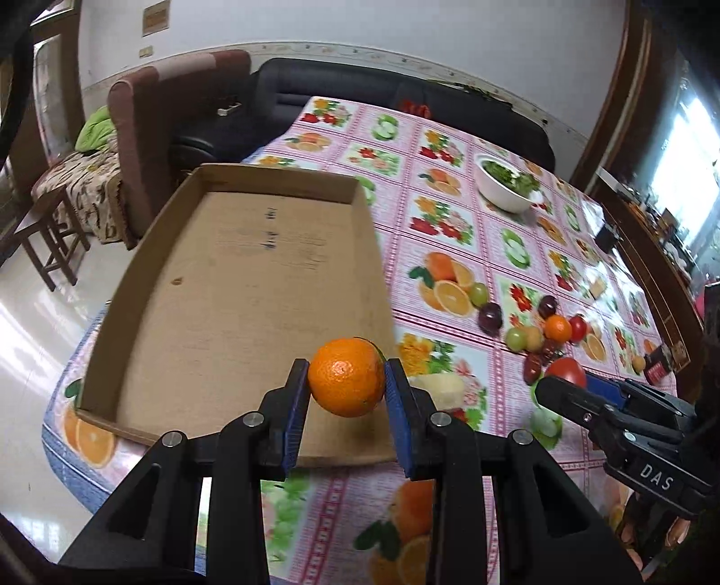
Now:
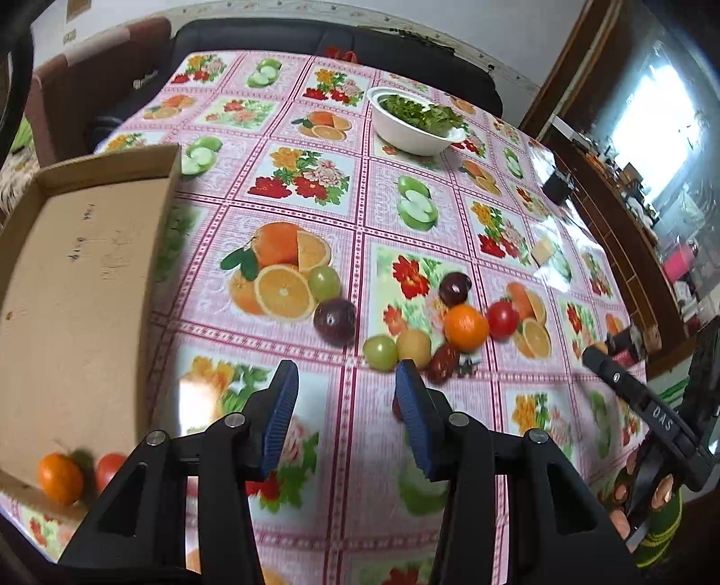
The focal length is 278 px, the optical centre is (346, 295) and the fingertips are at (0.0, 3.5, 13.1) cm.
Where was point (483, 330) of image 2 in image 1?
[569, 332]
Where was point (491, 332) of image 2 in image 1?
[570, 337]
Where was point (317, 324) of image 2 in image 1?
[482, 318]
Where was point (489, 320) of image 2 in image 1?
[571, 326]
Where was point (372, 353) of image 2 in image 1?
[512, 339]
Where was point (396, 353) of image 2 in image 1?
[524, 341]
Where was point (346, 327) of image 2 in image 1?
[498, 321]
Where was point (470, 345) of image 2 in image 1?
[561, 340]
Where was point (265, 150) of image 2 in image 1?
[409, 196]
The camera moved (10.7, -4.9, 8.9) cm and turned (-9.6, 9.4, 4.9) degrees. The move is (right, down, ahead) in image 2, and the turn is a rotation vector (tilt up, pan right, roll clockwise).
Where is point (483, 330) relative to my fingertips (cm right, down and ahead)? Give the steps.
In image 1: (569, 332)
Lens distortion: large, but it mostly cancels out here
With the camera's turn undone = (569, 332) rotated by (9.6, -9.4, -4.9) degrees = (502, 268)
Parallax in y = 268 - 330 = -62 px
Pixels from centre = 268 - 295 = -27 px
Depth = (focal length × move down - pixels from centre × move ahead) / parallax = (278 × (-4.9) - (-27) × 8.9) / (-62) = (-1362.2 - (-240.3)) / (-62) = -1121.9 / (-62) = 18.1 cm
Right of the camera ≈ 9.8 cm
Down from the camera ≈ 2.5 cm
From the fingertips = (right, down, depth) - fingertips = (9.8, 2.5, 18.1) - (0.0, 3.5, 13.1) = (9.8, -1.0, 5.0) cm
Would the fingertips close on that exact spot? no
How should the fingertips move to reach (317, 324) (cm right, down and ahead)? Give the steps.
In image 1: (482, 318)
Lens distortion: too large to triangulate
Estimated depth ≈ 17.4 cm
Right of the camera = (x - centre x) × depth / focal length = (317 - 346) × 17.4 / 278 = -1.8 cm
Down from the camera = (y - centre y) × depth / focal length = (324 - 295) × 17.4 / 278 = 1.8 cm
From the fingertips = (right, down, depth) - fingertips = (-1.8, 1.8, 17.4) - (0.0, 3.5, 13.1) = (-1.8, -1.7, 4.3) cm
Would the fingertips close on that exact spot? no
